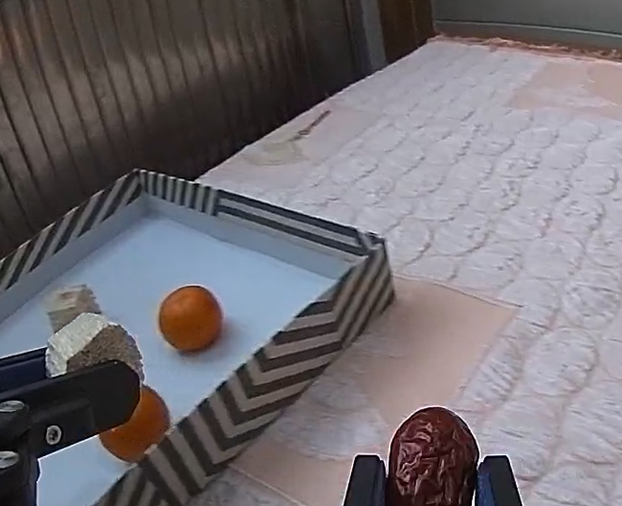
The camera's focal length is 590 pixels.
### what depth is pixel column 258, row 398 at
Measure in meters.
0.229

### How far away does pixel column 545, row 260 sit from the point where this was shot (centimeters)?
28.8

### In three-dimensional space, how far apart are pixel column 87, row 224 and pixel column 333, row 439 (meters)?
0.250

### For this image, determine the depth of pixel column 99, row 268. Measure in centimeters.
37.7

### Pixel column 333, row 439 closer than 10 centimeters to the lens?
No.

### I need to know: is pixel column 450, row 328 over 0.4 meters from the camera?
No.

